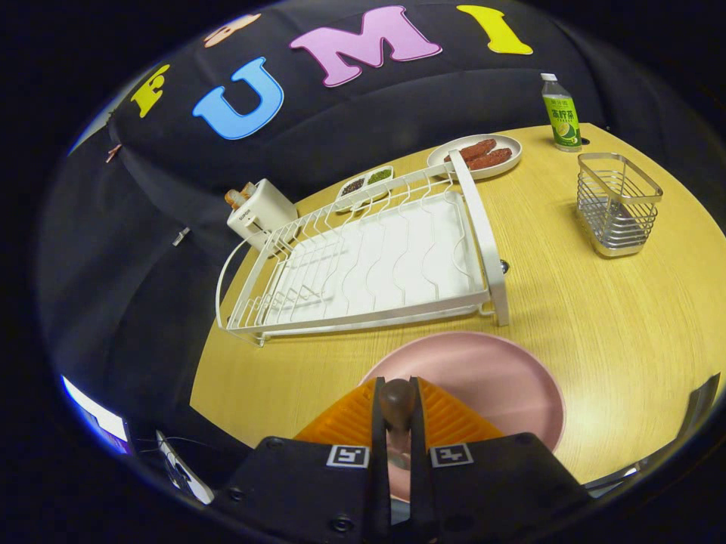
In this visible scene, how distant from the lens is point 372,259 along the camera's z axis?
0.38 meters

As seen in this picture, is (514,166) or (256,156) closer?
(514,166)

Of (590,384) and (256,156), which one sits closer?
(590,384)

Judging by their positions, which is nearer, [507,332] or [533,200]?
[507,332]

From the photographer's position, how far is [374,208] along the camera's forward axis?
48.2cm

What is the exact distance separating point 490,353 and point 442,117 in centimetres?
69.5

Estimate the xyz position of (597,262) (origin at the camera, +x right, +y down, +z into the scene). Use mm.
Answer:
(258, -16, 184)

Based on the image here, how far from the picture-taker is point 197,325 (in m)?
0.76

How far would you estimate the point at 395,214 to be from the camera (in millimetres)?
420

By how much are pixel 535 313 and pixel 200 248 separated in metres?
1.14

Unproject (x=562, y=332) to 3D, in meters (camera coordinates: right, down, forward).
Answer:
(0.188, 0.066, 0.173)

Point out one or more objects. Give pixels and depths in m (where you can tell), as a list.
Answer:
- pink plate [491, 378]: 0.178 m
- bench [635, 325]
- spoon [398, 404]

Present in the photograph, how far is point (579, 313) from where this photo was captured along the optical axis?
17.1cm

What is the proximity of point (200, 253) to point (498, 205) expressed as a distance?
3.518 ft

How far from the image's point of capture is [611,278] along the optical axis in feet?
0.54

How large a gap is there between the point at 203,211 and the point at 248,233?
531 millimetres

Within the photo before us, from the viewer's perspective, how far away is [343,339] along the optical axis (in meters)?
0.32

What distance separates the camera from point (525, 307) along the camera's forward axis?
212 millimetres
